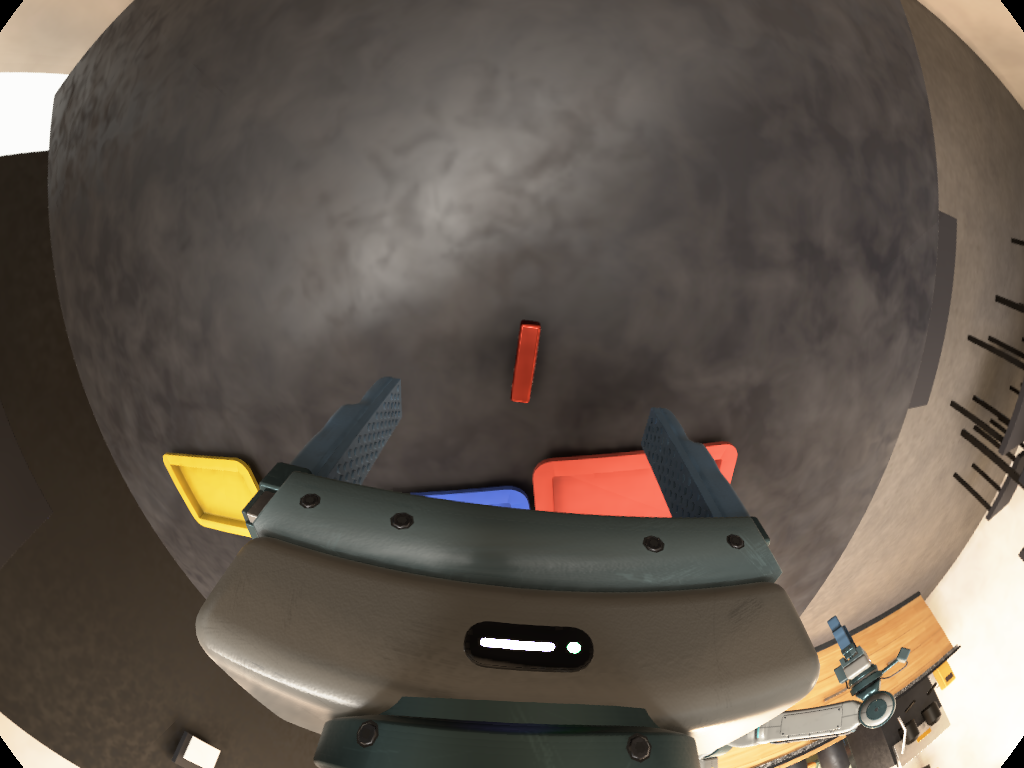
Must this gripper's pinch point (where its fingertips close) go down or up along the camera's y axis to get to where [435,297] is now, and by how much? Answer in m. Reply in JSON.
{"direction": "up", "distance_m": 0.065}

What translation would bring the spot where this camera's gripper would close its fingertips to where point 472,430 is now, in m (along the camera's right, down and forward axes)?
(-0.033, 0.019, 0.090)

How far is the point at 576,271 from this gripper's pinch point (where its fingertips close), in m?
0.10

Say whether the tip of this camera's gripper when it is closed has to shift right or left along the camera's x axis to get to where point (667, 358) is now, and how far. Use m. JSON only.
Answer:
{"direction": "right", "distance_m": 0.094}

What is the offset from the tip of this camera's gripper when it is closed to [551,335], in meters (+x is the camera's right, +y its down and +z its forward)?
(0.018, -0.042, 0.061)

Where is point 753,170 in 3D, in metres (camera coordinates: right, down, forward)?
(0.150, -0.133, 0.172)

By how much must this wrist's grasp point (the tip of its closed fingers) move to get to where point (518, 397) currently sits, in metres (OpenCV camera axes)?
(-0.002, -0.004, 0.065)

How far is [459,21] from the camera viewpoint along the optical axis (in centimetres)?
14.6

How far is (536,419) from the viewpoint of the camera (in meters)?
0.25

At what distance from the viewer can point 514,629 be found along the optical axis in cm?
4.8

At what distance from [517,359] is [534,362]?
1.0 cm

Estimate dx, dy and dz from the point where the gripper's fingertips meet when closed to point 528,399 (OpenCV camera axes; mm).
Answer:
(4, -3, 66)

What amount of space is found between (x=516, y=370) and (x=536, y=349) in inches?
0.69

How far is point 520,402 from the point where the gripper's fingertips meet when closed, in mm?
80

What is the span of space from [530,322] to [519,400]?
48 mm

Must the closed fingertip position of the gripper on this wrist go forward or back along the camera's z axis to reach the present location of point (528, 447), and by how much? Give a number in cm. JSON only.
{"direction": "forward", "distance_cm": 9.3}

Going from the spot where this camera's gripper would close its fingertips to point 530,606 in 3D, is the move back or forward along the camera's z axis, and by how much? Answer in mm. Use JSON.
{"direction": "back", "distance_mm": 111}

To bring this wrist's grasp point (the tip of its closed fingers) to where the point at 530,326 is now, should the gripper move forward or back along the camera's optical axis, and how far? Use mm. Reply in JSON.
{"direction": "forward", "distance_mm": 47}

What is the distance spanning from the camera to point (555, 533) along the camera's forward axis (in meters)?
0.07

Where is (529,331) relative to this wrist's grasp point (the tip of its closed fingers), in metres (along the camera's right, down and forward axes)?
(0.004, -0.042, 0.048)
